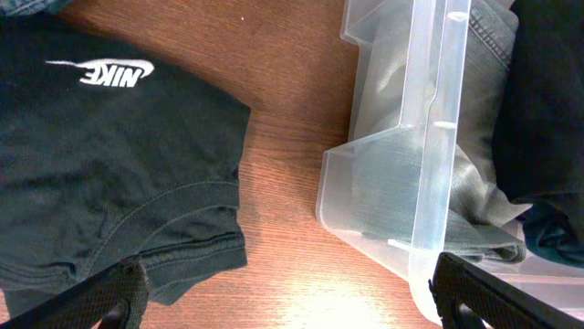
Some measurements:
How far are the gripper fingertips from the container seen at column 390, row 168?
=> Something like 9.6 cm.
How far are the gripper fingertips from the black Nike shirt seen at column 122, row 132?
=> Something like 14.0 cm.
